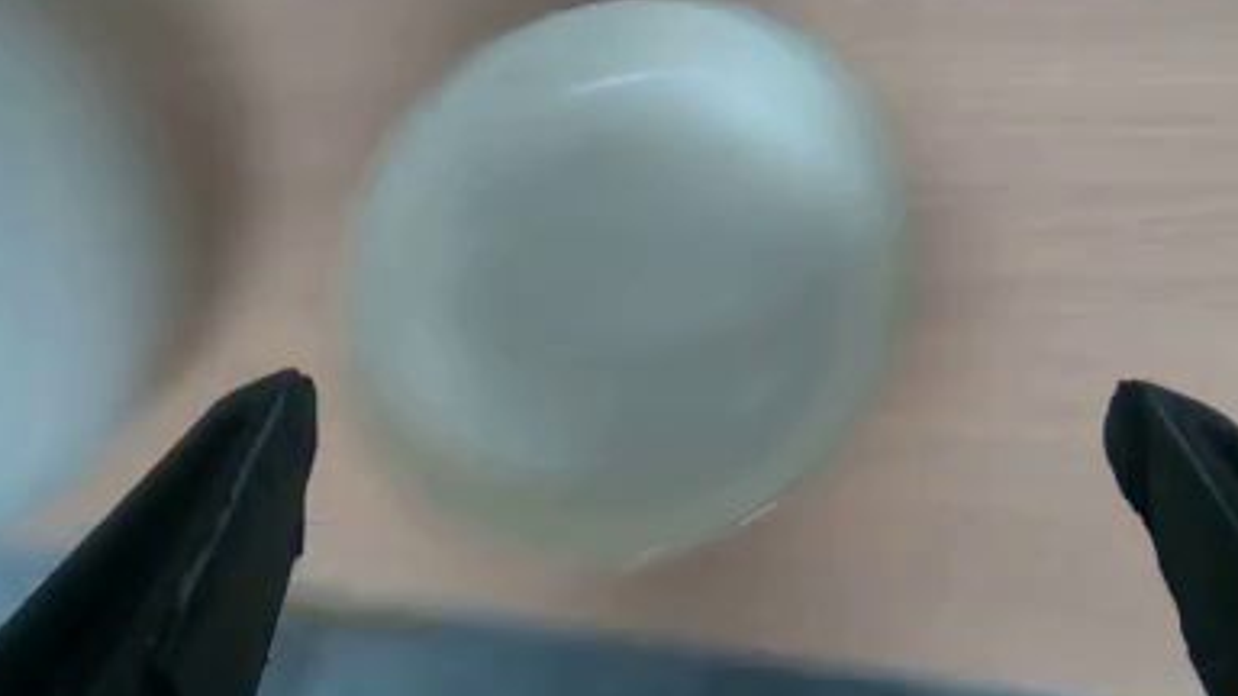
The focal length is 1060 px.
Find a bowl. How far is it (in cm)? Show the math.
Pixel: (630, 294)
Endpoints: (353, 281), (907, 281)
Size in the image = 907 - 353 = 554 px
Real size ~ 15.8 cm
Depth = focal length * real size / size in the image = 1060 * 15.8 / 554 = 30.2 cm
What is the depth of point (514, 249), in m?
0.300
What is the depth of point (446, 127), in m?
0.320
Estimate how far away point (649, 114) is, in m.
0.301
